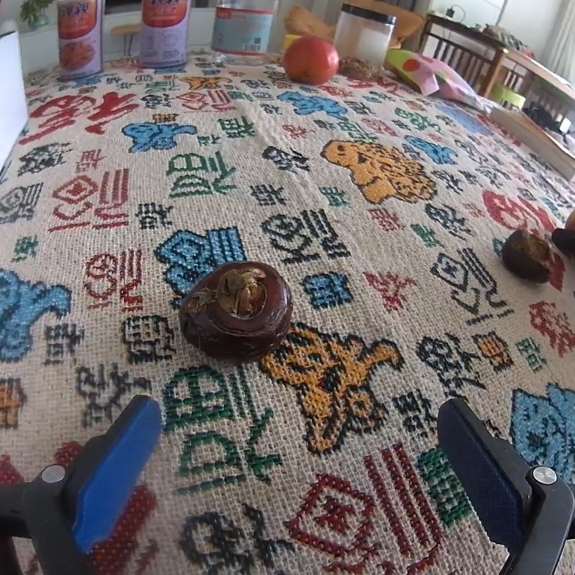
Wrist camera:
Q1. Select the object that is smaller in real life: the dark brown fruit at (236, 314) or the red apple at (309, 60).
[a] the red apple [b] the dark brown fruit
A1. b

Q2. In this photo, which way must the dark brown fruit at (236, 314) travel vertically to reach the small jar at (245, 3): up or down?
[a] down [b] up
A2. b

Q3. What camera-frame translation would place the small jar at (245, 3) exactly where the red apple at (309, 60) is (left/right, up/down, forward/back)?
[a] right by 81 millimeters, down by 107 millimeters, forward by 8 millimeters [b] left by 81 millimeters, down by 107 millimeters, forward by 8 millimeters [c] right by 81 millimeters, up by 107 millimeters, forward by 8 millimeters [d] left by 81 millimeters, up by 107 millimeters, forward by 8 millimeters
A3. a

